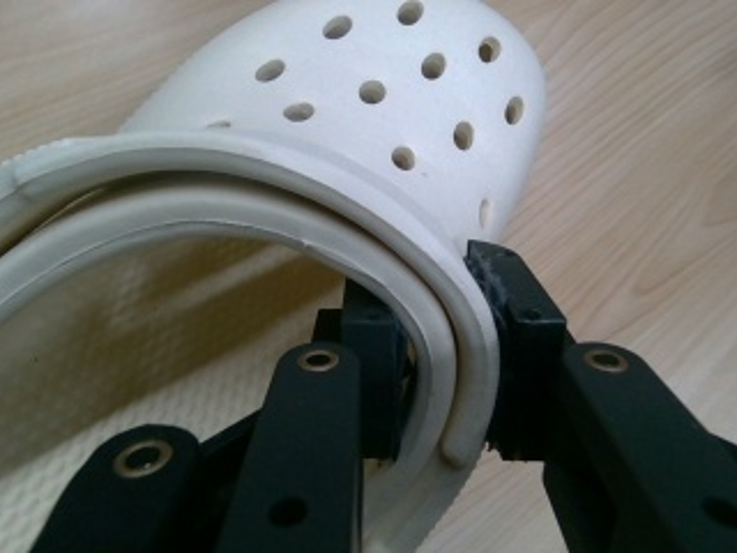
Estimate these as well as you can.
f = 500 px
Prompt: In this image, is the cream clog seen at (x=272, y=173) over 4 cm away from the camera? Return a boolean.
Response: True

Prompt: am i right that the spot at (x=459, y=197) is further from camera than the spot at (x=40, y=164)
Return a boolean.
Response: True

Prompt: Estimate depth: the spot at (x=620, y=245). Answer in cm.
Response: ~22.0 cm.

